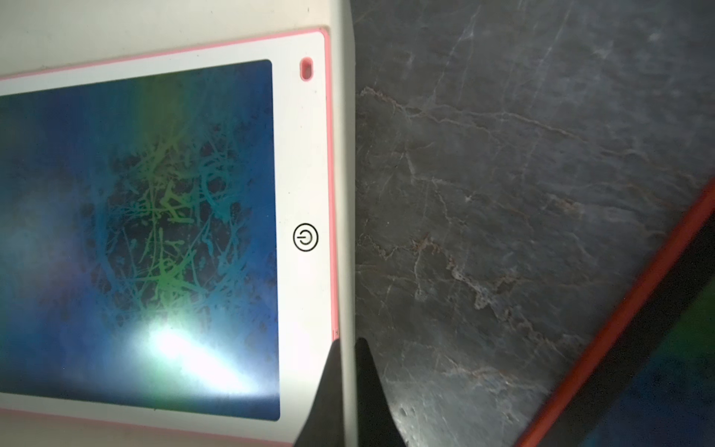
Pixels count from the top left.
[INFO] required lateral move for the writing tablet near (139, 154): left
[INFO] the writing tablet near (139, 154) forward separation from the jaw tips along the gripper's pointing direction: 7.3 cm
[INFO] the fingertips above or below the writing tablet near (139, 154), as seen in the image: below
